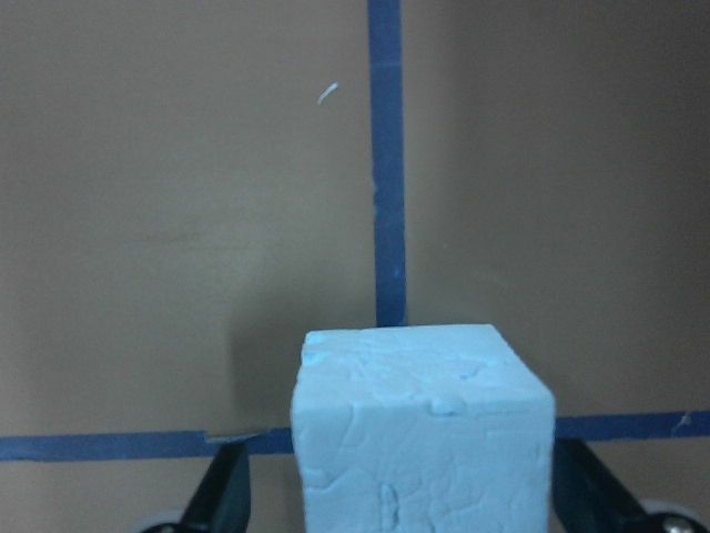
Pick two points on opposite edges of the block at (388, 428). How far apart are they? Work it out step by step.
Real size ≈ 5.7 cm
Edges: (293, 428), (553, 428)
Size in pixels = 553 - 293 = 260 px
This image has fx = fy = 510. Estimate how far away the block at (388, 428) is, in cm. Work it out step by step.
Distance from the camera = focal length · real size / size in pixels = 510 · 5.7 / 260 = 11.2 cm
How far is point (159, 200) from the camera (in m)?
0.16
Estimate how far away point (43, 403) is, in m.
0.17
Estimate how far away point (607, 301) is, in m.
0.17
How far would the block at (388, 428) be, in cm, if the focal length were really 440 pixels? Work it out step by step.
Distance from the camera = focal length · real size / size in pixels = 440 · 5.7 / 260 = 9.6 cm
